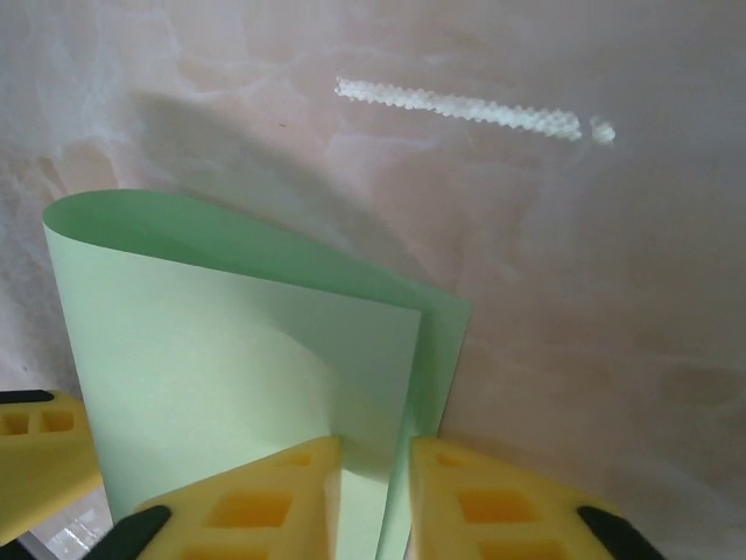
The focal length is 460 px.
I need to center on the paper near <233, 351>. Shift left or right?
left
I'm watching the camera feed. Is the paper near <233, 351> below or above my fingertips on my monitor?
above
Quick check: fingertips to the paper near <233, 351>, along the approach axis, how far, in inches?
0.5 in
